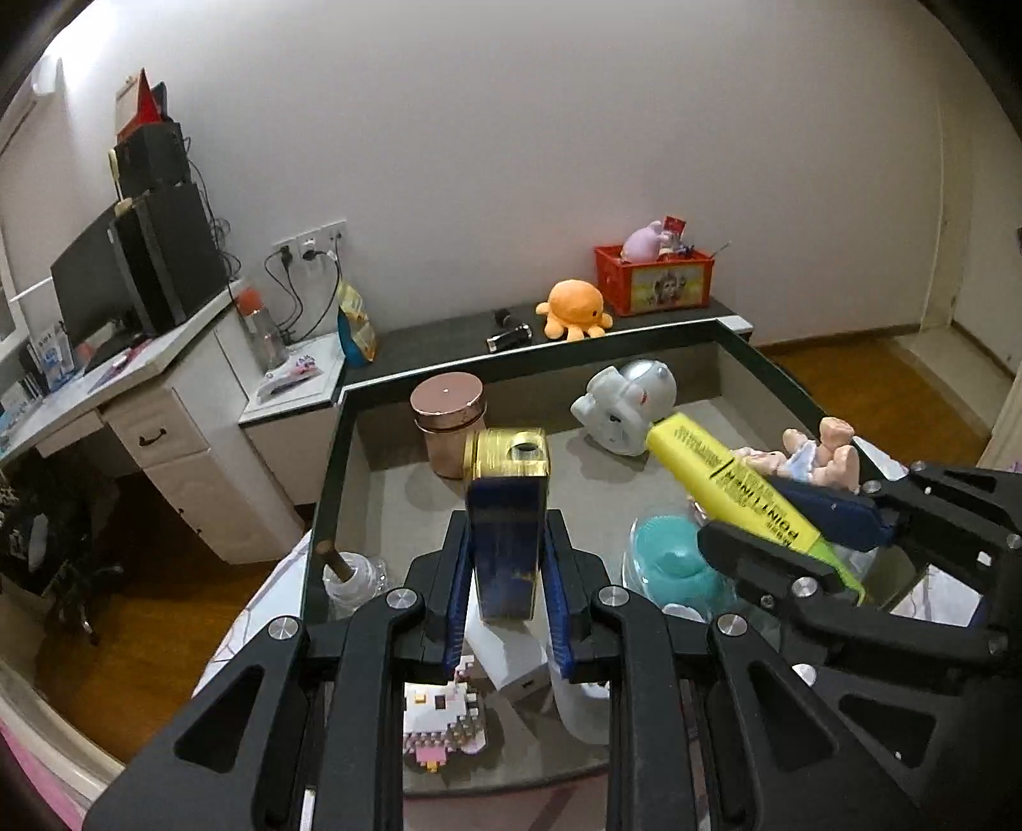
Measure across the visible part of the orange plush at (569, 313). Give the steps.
Real size: about 16.1 cm
Edges: (545, 324), (602, 299)
Size in pixels = sqrt((602 - 545)^2 + (324 - 299)^2) = 62 px
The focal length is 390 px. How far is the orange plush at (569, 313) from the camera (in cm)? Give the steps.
Depth = focal length * real size / size in pixels = 390 * 16.1 / 62 = 101.3 cm
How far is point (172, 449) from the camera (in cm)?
70.1
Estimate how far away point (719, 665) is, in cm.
5.4
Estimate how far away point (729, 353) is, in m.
0.248
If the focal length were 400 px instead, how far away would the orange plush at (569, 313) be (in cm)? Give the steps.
Depth = focal length * real size / size in pixels = 400 * 16.1 / 62 = 103.9 cm
